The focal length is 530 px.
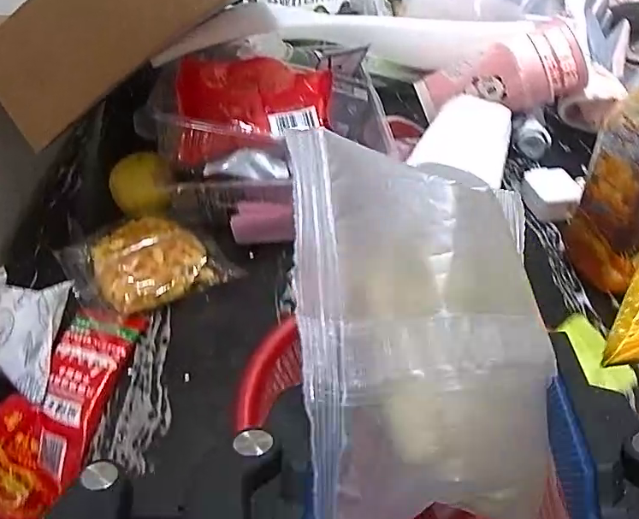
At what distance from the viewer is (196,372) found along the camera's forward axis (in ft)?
1.087

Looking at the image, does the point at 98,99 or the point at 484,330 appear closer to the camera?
the point at 484,330

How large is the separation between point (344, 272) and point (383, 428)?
2.9 centimetres

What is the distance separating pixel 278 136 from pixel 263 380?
0.221 metres

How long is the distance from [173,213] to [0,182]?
0.607 ft

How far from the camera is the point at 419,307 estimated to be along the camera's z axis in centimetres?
9.4

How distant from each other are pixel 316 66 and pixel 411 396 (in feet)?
1.571

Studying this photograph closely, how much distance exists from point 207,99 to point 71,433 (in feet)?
0.914

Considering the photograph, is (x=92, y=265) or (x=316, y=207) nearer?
(x=316, y=207)

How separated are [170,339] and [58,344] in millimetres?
83

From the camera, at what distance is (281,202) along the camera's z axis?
414 millimetres

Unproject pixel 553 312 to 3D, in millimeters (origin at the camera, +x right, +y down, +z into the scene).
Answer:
(170, 42, 358)

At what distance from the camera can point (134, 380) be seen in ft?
1.064

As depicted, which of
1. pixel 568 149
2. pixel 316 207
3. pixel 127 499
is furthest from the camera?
pixel 568 149

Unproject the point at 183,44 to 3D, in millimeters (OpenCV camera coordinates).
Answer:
(-115, -164, 385)

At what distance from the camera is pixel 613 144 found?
1.012 ft

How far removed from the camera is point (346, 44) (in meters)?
0.538

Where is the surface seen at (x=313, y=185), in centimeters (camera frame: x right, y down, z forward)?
(-0.1, -1.5, 10.5)

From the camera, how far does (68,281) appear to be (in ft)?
1.152

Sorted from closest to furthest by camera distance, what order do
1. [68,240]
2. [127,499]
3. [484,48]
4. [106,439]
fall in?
[127,499] < [106,439] < [68,240] < [484,48]

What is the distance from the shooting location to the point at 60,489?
0.244m

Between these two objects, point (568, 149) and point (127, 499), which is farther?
point (568, 149)

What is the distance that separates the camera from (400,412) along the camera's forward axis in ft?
0.295
